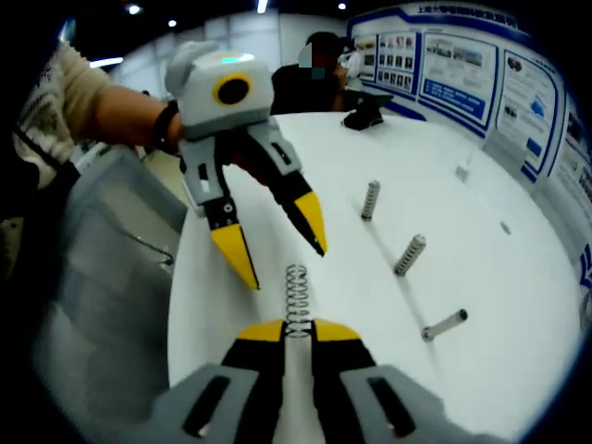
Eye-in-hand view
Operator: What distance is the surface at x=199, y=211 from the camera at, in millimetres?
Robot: about 124 millimetres
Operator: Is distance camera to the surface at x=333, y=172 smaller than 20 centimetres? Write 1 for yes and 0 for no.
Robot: 0
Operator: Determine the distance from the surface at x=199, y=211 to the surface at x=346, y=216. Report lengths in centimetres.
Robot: about 18.8 centimetres
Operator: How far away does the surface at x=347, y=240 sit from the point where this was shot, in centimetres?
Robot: about 23.0 centimetres
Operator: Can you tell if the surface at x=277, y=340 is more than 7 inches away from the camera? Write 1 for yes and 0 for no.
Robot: 0
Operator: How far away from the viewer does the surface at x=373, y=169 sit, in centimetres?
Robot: about 34.5 centimetres
